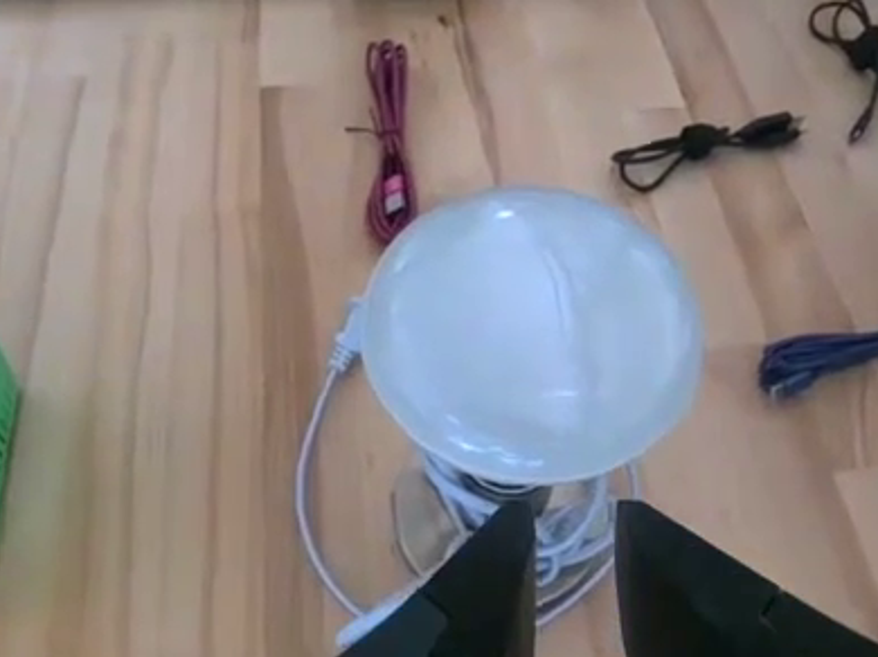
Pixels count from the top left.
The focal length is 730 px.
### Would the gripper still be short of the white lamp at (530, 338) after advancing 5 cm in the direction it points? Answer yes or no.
yes

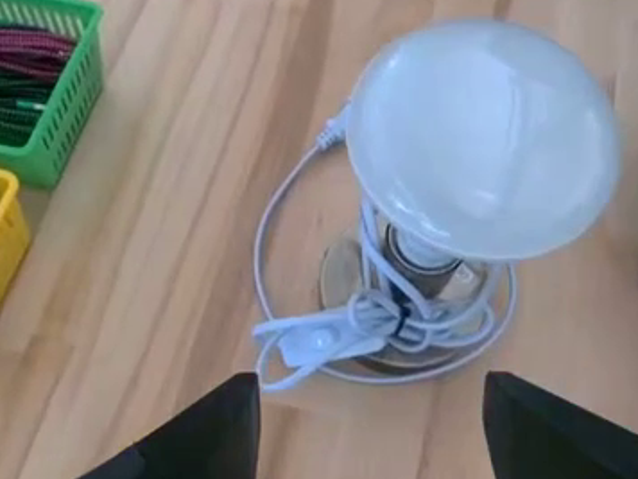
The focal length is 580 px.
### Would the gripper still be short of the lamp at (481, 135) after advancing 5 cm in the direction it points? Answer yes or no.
yes

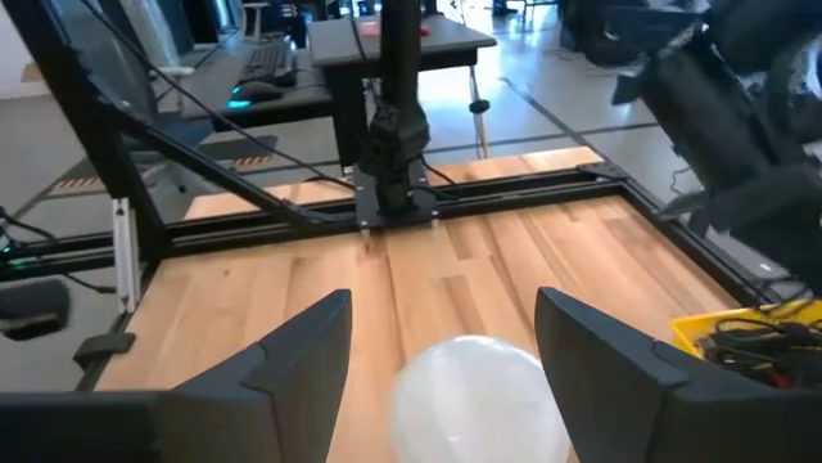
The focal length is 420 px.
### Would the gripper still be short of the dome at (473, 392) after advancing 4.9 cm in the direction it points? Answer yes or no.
yes

